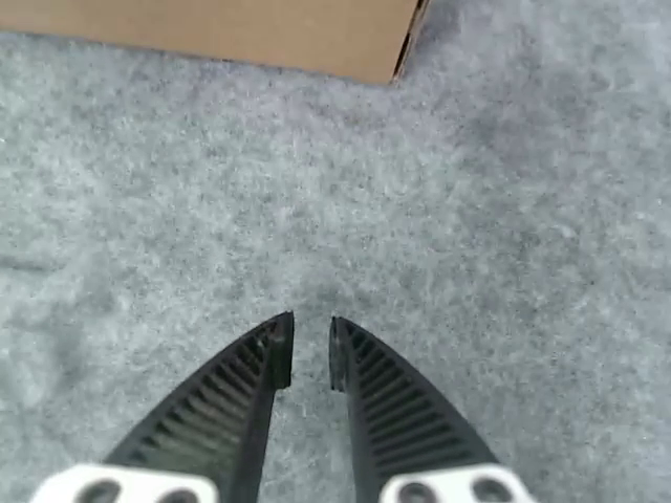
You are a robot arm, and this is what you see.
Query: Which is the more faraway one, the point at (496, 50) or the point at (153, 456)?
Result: Depth comparison of the point at (496, 50) and the point at (153, 456): the farther is the point at (496, 50).
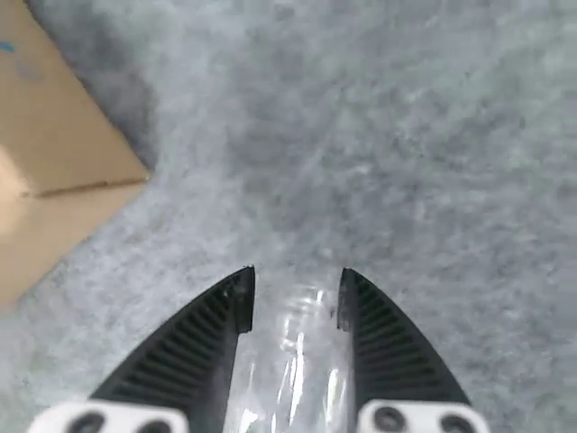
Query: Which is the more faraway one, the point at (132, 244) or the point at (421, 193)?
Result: Depth comparison of the point at (132, 244) and the point at (421, 193): the farther is the point at (132, 244).
